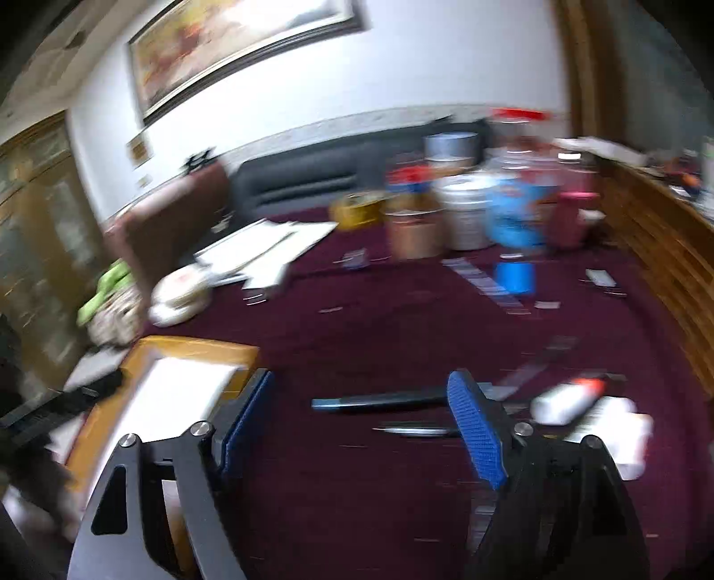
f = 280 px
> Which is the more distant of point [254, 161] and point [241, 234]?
Point [254, 161].
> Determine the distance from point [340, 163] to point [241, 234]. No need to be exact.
0.9 metres.
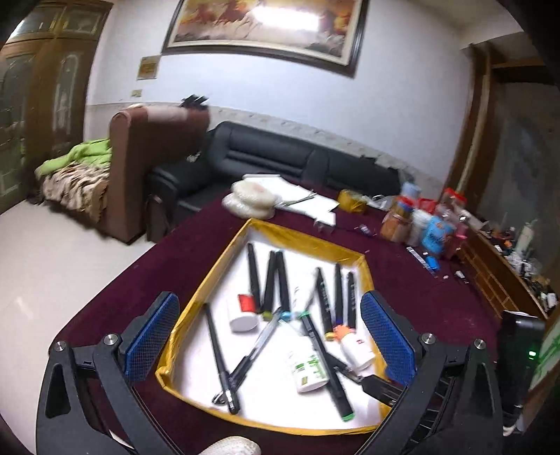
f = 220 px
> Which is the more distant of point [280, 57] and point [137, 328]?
Point [280, 57].
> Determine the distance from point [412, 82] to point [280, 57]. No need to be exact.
1.2 metres.
